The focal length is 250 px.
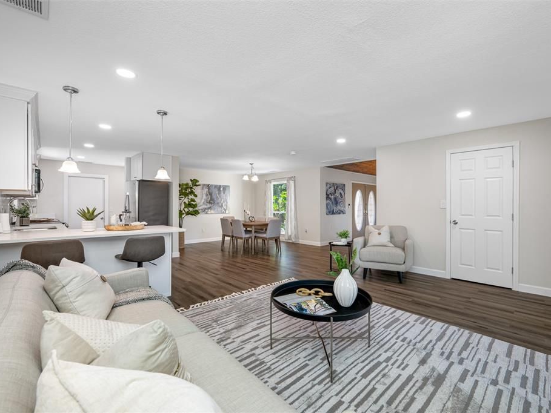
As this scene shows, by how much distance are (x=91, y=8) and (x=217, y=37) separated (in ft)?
2.41

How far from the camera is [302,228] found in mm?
8060

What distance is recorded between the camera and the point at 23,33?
5.89ft

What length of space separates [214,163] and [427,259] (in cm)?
542

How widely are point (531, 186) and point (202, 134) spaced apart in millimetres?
4879

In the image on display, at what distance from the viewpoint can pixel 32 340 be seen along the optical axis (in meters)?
0.89

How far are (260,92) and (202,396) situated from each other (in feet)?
8.53

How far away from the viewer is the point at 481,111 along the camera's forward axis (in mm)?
3057

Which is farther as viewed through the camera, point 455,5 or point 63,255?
point 63,255

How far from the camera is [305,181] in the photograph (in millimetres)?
7955

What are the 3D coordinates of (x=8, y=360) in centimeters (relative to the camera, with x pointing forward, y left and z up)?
(72, 73, -42)

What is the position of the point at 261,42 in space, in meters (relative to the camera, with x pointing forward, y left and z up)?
(1.83, 0.10, 1.18)

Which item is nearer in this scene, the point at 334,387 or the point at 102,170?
the point at 334,387

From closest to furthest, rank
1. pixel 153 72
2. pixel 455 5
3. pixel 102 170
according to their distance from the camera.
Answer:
pixel 455 5
pixel 153 72
pixel 102 170

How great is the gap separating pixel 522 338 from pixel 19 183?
198 inches

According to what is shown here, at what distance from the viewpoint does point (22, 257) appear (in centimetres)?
223

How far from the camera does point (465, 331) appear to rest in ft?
7.79

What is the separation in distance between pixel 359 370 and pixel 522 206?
3.48m

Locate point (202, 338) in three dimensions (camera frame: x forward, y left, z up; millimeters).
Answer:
(1465, 411, -754)

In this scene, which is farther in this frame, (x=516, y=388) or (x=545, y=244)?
(x=545, y=244)

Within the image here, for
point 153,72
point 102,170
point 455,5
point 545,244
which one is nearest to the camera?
point 455,5

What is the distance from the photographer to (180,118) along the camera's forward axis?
3.48 metres

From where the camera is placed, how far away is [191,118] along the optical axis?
3487mm
